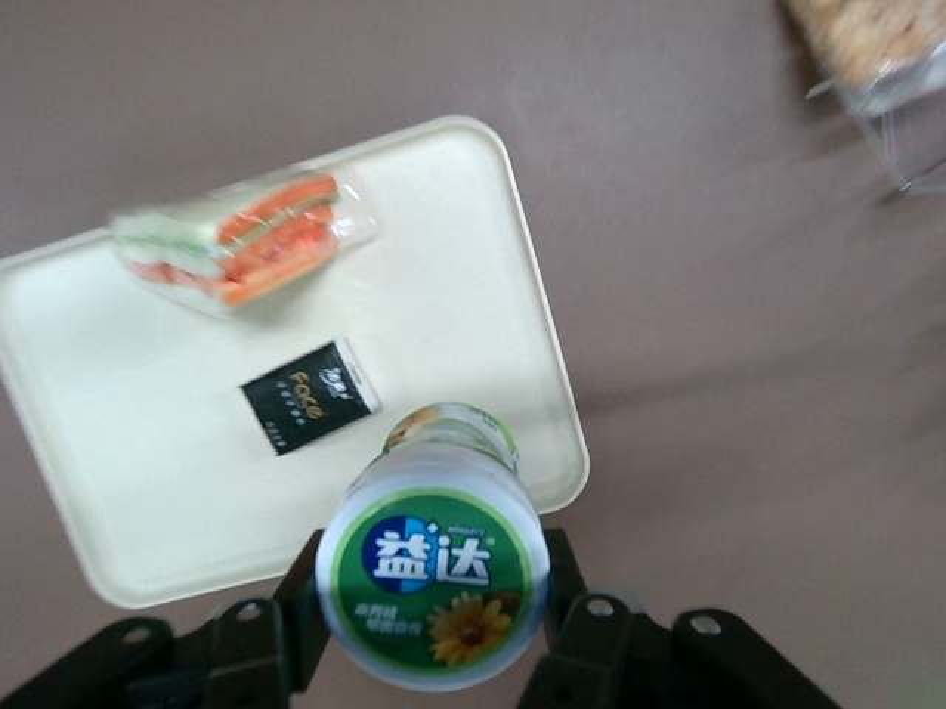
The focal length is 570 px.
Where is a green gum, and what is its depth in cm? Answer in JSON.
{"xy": [432, 569], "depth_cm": 12.7}
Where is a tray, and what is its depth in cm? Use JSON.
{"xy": [444, 296], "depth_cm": 38.0}
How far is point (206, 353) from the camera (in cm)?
39.7
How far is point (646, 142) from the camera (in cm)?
35.8
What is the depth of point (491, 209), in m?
0.37
